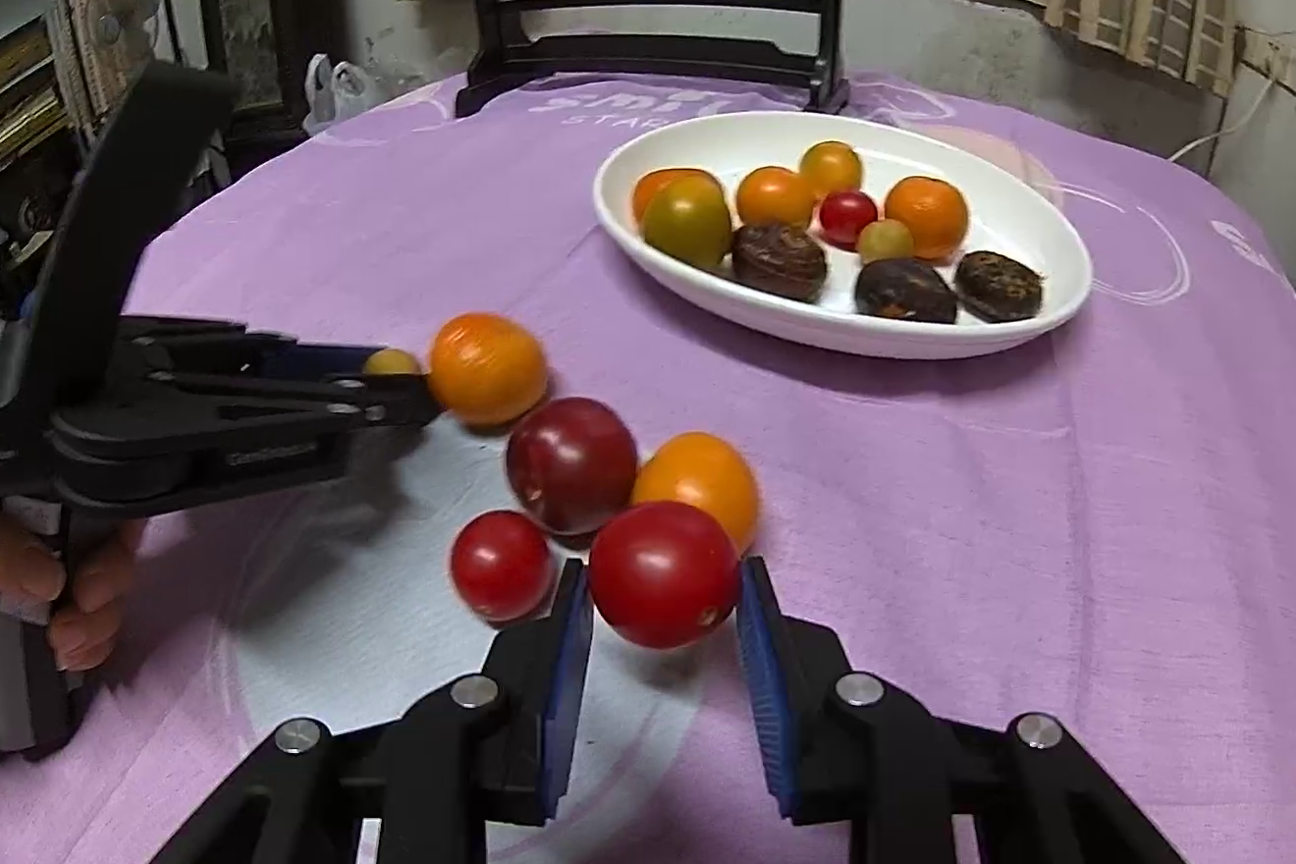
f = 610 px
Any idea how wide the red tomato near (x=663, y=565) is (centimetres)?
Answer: 2.8 cm.
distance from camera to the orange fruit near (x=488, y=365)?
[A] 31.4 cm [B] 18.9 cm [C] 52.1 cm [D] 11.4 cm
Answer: B
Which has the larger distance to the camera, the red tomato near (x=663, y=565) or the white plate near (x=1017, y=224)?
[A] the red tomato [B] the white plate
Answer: B
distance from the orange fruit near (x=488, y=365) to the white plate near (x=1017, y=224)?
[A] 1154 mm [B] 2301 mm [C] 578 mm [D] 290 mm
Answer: D
